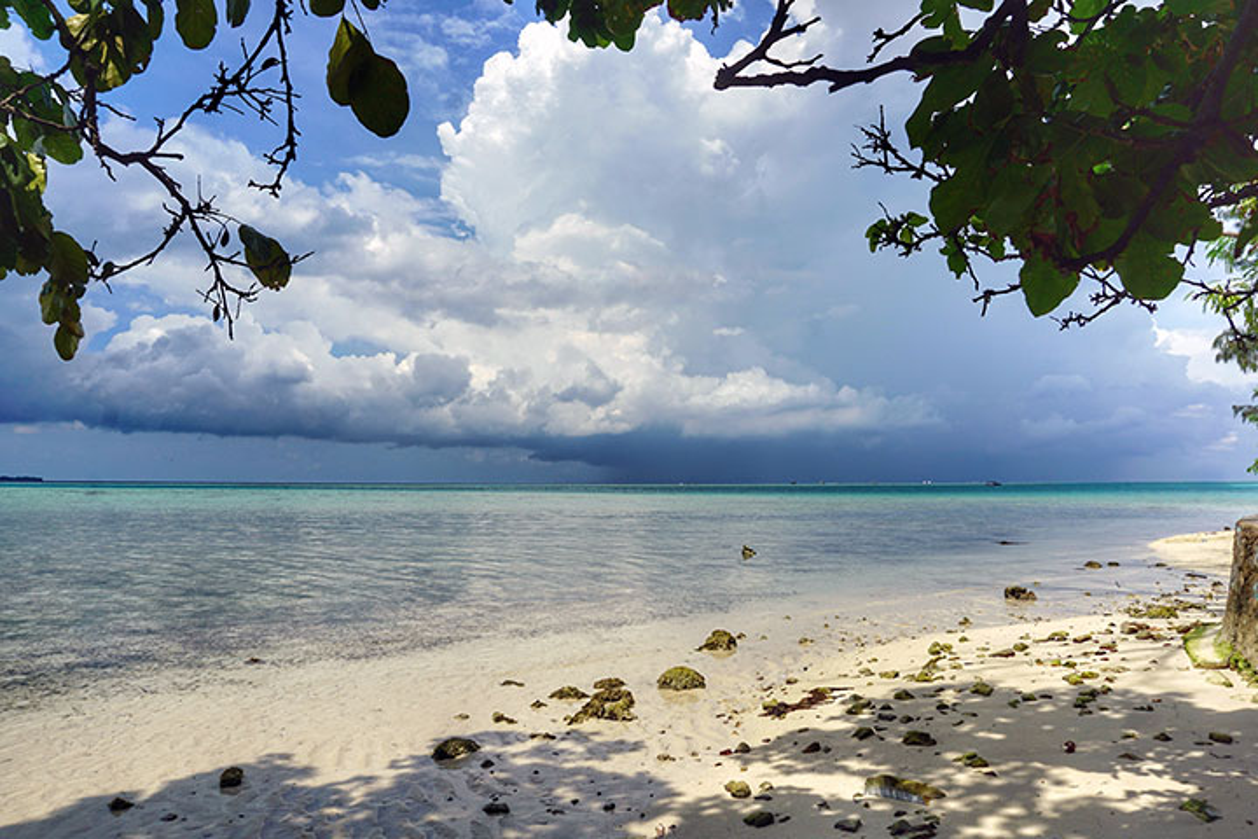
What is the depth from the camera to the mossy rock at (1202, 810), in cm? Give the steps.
Opposite edges: (1184, 800), (1219, 819)
Physical size parallel to the image plane ≈ 23.2 cm
Apparent size = √((1219 - 1184)² + (819 - 800)²) = 40 px
Focal length ≈ 660 px
Depth = focal length · physical size / apparent size = 660 · 23.2 / 40 = 382.8 cm
